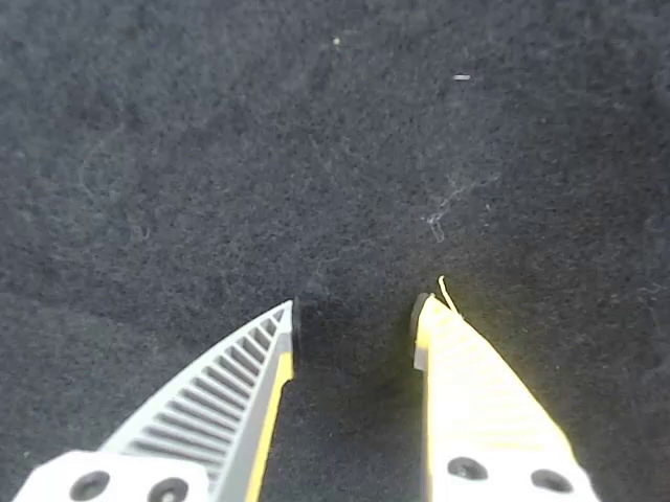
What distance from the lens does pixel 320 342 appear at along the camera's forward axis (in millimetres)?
141

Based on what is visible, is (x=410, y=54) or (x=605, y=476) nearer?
(x=410, y=54)

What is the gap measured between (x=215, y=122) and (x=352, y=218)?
43mm

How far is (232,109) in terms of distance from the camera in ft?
0.392

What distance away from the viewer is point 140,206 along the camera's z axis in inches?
5.06

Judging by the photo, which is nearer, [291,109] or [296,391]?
[291,109]

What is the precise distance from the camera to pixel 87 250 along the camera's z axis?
0.436ft

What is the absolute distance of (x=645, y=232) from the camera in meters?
0.126

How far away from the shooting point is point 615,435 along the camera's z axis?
0.479 feet

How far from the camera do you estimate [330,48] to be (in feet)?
0.374

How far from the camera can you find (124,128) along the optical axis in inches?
4.81

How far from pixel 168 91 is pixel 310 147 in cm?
3.8

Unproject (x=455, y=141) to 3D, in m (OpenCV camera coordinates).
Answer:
(0.030, -0.028, 0.119)

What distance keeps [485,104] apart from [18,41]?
0.115 metres

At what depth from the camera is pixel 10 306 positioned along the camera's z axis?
0.456 ft

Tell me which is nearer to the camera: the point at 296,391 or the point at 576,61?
the point at 576,61

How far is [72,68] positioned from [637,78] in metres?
0.138

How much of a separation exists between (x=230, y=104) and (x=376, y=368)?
0.086 metres

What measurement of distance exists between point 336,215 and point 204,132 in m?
0.040

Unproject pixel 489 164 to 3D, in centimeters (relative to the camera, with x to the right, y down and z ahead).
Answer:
(3.9, -2.2, 12.0)

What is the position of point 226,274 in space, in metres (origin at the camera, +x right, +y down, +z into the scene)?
(-0.031, 0.007, 0.134)
